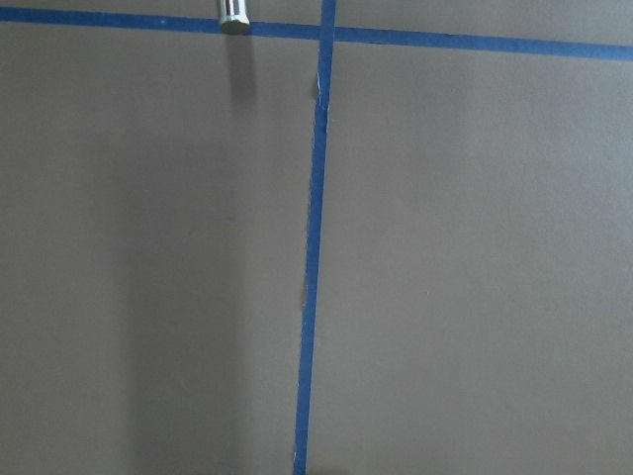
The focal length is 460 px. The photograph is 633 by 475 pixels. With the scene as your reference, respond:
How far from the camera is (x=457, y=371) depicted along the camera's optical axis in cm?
35.5

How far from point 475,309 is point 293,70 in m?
0.225

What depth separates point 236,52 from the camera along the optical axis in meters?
0.331

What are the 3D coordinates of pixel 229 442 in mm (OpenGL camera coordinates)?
(-69, -162, -359)

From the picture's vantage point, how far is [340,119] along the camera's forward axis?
0.336 meters

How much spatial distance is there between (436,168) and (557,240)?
108 millimetres

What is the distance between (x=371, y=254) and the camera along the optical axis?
346 millimetres

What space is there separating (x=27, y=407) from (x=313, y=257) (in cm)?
25.1

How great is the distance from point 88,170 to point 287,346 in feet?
0.650

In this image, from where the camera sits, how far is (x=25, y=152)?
13.22 inches

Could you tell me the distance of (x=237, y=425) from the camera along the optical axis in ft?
1.172

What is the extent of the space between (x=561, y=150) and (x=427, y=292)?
14.4 centimetres

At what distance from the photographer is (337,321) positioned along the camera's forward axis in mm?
350

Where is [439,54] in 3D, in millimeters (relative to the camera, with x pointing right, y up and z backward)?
(89, 132, -332)

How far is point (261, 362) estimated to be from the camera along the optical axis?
35.3 cm

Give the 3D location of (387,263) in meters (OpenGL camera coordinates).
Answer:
(0.053, -0.021, -0.346)

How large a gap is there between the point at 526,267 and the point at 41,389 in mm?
385

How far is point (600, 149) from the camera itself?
0.340 m
